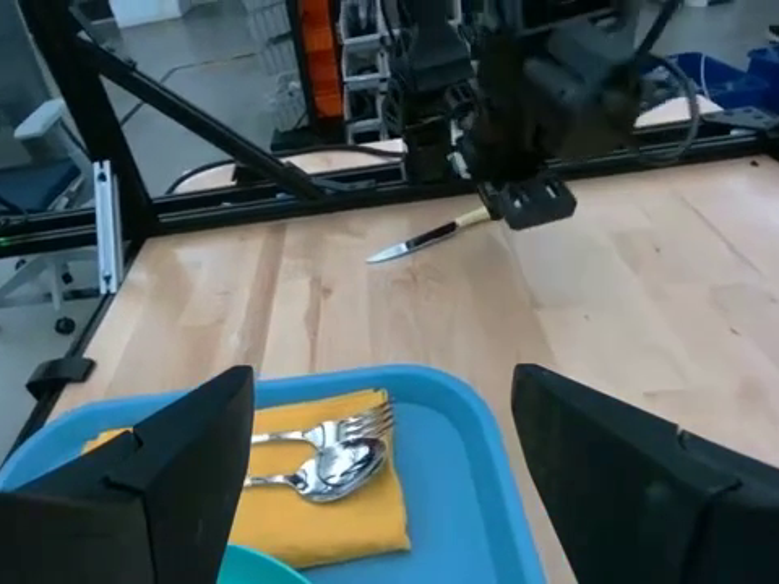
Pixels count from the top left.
Looking down the gripper's axis, how far ahead of the tips is the napkin at (315, 534)? Reply in plain English.
Something like 14.5 centimeters.
need to line up on the napkin at (315, 534), how much each way
Reply in plain English.
2.0 centimeters to the left and 18.7 centimeters down, then it's aligned.
Say whether the fork at (369, 424) is less than 50 centimeters from the pincer tips. Reply YES or NO.
YES
